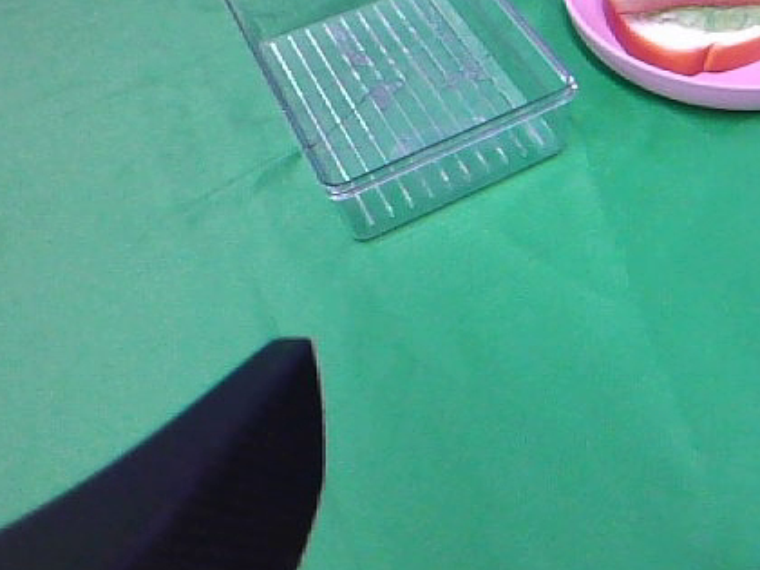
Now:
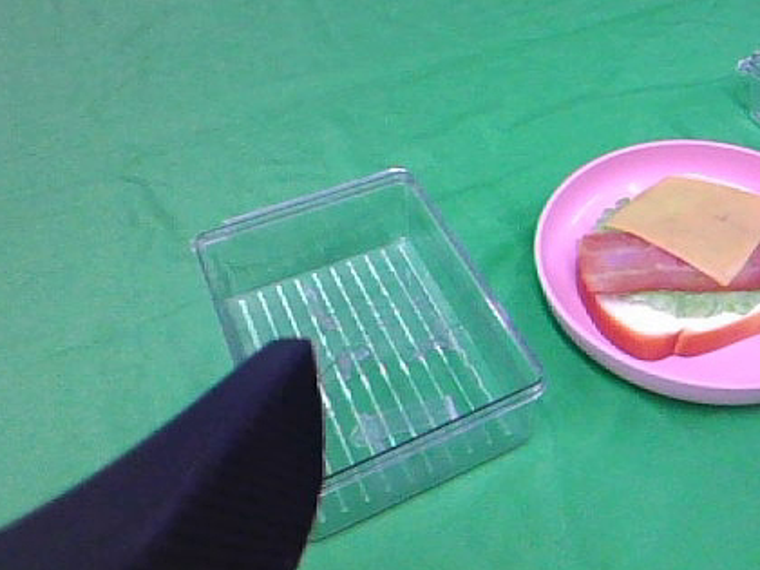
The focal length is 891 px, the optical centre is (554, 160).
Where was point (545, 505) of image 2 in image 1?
[582, 205]
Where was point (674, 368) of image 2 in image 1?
[705, 80]
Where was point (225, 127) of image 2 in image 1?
out of view
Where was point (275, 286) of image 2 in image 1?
[304, 30]
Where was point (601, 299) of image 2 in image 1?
[629, 20]
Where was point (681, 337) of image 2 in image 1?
[711, 51]
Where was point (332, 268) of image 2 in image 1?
[358, 12]
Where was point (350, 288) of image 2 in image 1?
[377, 29]
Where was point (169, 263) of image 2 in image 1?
[197, 13]
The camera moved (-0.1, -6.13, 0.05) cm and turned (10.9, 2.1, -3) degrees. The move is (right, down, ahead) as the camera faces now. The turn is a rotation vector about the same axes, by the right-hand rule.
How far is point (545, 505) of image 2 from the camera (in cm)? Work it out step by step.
In image 1: (582, 205)
Lens distortion: small
Corrected for the turn = (582, 205) rotated by (-10.9, -2.1, 3) degrees = (543, 379)
Disparity in y = 379 - 505 = -126 px
Pixels from centre = 379 - 160 = 219 px
Depth = (focal length × move down - pixels from centre × move ahead) / disparity = (891 × (-6.13) - 219 × 0.05) / (-126) = (-5461.83 - 10.95) / (-126) = -5472.78 / (-126) = 43.4 cm
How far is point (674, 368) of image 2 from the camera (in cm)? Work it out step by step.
In image 1: (705, 80)
Lens distortion: small
Corrected for the turn = (705, 80) rotated by (-10.9, -2.1, 3) degrees = (671, 257)
Disparity in y = 257 - 368 = -111 px
Pixels from centre = 257 - 160 = 97 px
Depth = (focal length × move down - pixels from centre × move ahead) / disparity = (891 × (-6.13) - 97 × 0.05) / (-111) = (-5461.83 - 4.85) / (-111) = -5466.68 / (-111) = 49.2 cm
